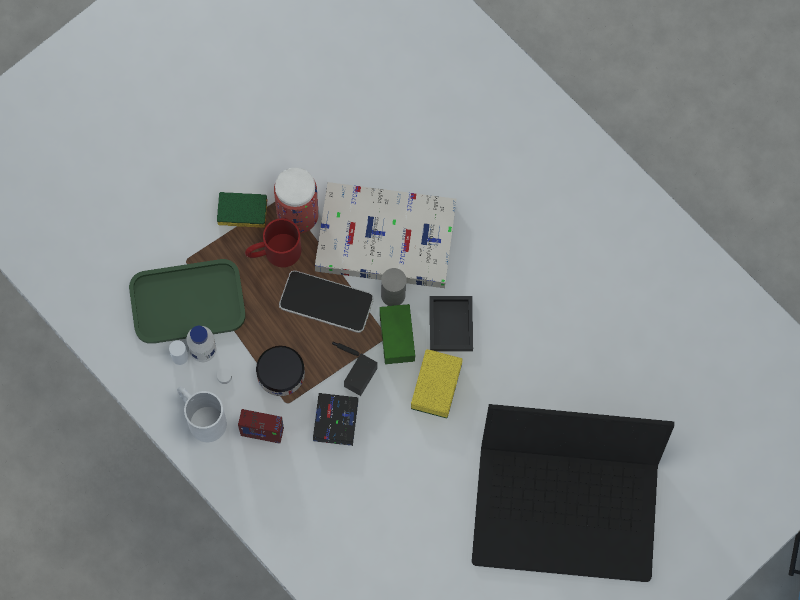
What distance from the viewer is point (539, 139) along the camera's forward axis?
12.087 feet

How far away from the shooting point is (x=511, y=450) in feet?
11.443

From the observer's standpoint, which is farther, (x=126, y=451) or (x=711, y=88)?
(x=711, y=88)

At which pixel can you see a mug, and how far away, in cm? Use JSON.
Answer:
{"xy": [279, 243], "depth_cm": 360.8}

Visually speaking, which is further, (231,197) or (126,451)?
(126,451)

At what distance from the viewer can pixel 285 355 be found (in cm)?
351.3

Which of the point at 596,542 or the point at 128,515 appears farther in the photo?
the point at 128,515

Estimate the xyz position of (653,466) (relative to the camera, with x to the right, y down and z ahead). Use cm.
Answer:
(44.3, 29.1, 349.0)

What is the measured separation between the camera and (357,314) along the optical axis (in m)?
3.566

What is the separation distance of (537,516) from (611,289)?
1.449 feet

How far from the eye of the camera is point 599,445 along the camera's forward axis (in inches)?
134.96

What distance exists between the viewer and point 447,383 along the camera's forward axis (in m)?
3.502

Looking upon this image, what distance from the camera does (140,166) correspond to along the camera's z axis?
3.655 meters

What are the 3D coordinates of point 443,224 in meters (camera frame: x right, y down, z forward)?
(0.078, -0.136, 3.593)

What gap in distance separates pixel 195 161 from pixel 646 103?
4.300 feet

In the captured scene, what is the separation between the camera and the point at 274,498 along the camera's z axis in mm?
3474

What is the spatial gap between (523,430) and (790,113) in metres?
1.490

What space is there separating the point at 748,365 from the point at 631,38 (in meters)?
1.271
